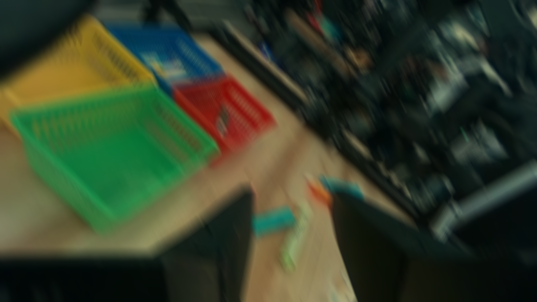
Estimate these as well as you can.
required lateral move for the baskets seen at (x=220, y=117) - left
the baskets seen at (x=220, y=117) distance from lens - 45.9 centimeters
